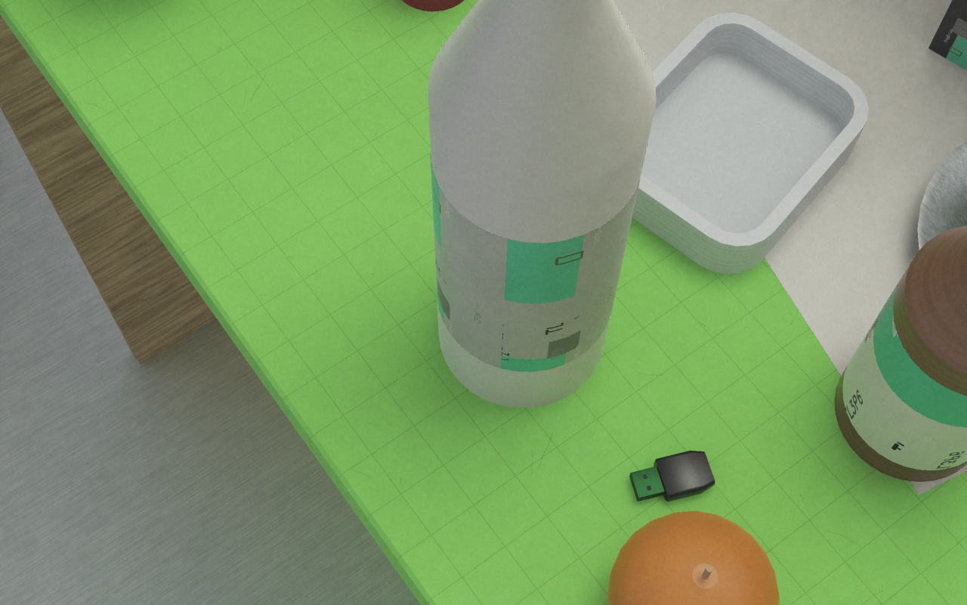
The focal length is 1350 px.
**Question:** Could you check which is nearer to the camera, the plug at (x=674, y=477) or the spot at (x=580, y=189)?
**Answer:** The spot at (x=580, y=189)

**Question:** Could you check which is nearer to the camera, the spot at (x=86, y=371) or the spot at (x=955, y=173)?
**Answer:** The spot at (x=955, y=173)

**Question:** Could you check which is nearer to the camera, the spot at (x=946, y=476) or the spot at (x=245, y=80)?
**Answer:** The spot at (x=946, y=476)

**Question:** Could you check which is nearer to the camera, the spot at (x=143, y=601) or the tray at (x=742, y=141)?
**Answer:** The tray at (x=742, y=141)

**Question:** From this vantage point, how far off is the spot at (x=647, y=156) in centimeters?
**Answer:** 65.3 cm

